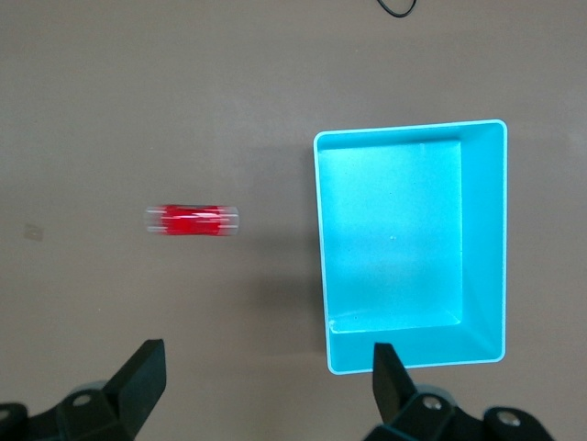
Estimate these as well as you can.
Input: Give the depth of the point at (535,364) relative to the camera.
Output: 0.580 m
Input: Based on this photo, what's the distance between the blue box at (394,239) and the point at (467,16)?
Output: 0.340 m
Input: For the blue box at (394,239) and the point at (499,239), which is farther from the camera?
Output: the blue box at (394,239)
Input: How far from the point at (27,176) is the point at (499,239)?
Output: 0.684 m
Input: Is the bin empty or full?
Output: The bin is empty.
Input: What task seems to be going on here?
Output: Probably picking up an object to put in a bin.
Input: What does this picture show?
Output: A view from above of a bright blue rectangular bin and a small red cylinder with clear ends on a grey-brown surface, with two black gripper fingers at the bottom edge.
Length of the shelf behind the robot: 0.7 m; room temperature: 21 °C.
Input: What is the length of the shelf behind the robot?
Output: 0.7 m
